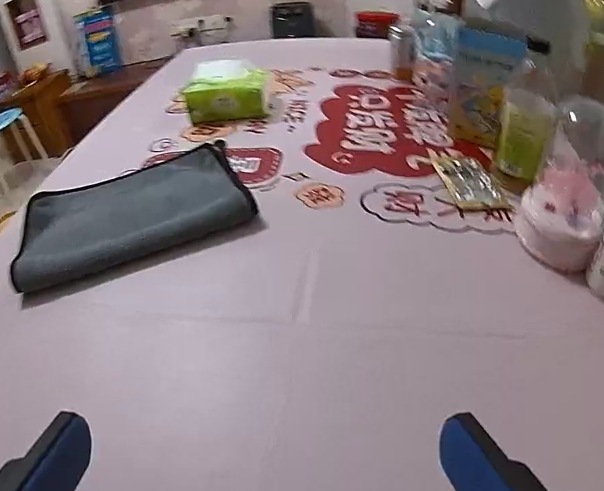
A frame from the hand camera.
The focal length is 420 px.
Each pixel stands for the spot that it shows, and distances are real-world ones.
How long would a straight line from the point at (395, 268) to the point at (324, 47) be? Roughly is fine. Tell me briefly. Roughly 78 cm.
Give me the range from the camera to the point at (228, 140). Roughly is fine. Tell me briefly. About 63 cm.
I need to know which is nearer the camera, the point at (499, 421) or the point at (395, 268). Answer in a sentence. The nearer one is the point at (499, 421).
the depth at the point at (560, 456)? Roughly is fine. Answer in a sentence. I'd say 25 cm.
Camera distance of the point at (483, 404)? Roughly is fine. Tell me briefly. Looks like 29 cm.
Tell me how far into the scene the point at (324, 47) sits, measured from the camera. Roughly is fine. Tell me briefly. 98 cm from the camera.
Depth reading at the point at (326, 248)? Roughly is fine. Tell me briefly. 43 cm, roughly.
